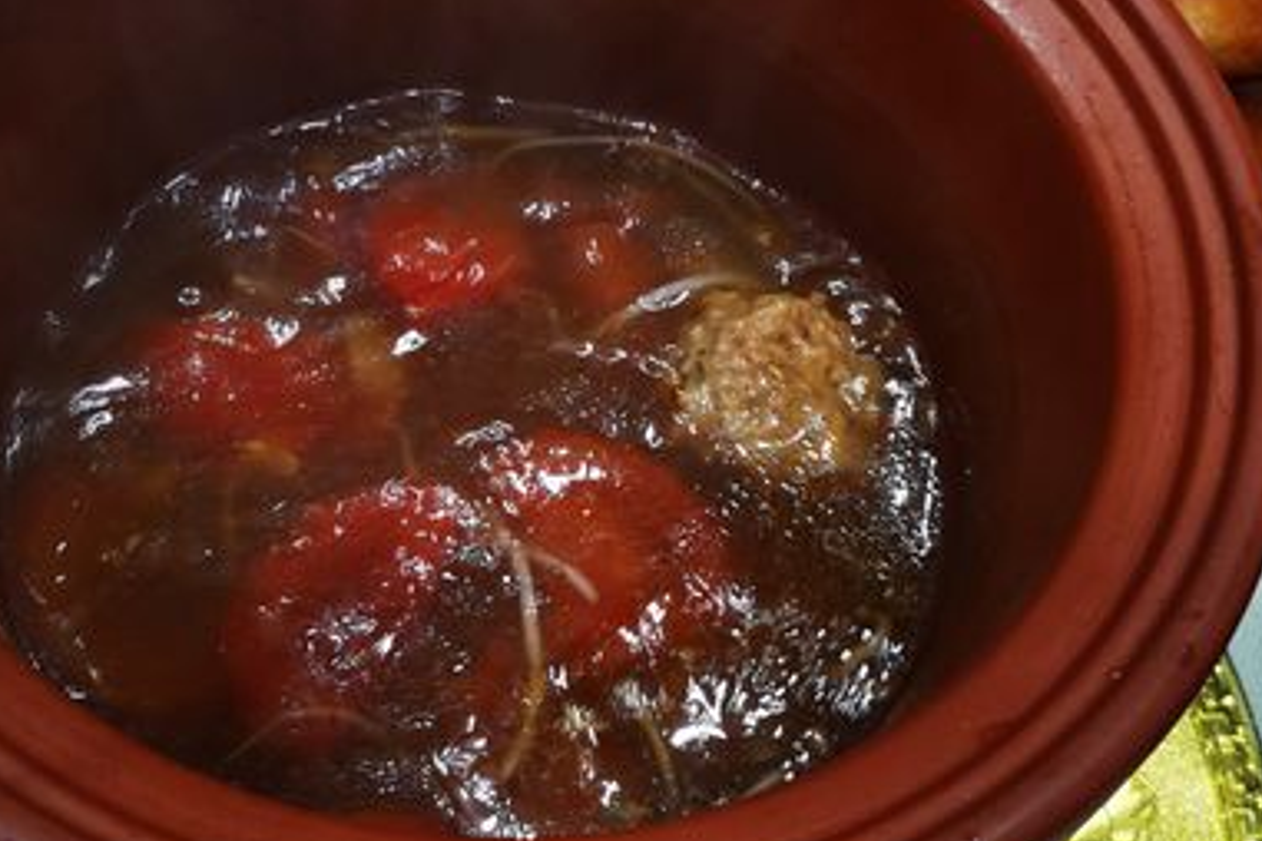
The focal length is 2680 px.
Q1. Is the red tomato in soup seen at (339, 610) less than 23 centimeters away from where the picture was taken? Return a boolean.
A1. False

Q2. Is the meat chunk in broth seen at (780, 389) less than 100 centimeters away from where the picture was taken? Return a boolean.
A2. True

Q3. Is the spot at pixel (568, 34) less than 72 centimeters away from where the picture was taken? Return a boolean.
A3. True

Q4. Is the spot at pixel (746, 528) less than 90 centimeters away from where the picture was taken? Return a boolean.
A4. True

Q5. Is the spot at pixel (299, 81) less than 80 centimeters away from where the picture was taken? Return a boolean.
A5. True

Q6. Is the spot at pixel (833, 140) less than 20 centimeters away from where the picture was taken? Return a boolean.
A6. False

